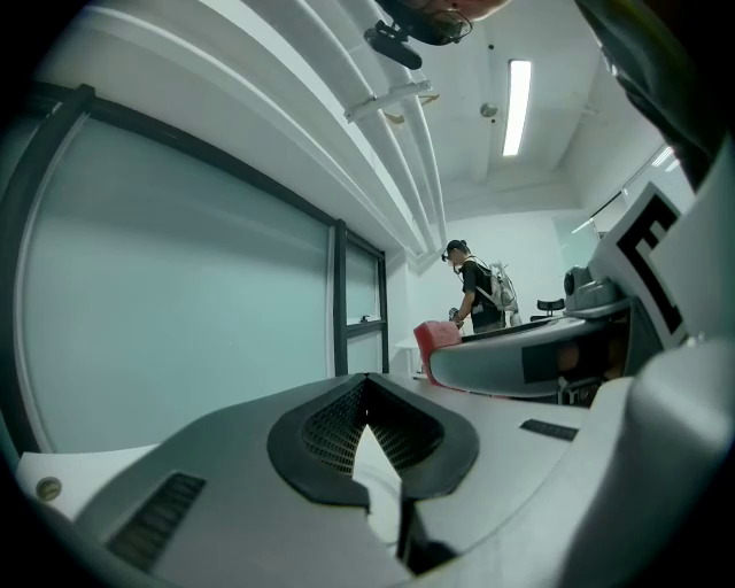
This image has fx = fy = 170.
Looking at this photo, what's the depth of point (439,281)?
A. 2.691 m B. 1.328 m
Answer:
A.
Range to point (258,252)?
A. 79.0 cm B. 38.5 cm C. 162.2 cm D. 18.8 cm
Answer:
A.
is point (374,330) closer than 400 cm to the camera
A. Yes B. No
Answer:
A.
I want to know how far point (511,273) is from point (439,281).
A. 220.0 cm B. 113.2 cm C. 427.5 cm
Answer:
B.
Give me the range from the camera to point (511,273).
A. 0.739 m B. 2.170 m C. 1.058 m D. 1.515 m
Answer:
B.
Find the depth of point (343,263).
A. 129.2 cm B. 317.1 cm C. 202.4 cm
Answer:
A.
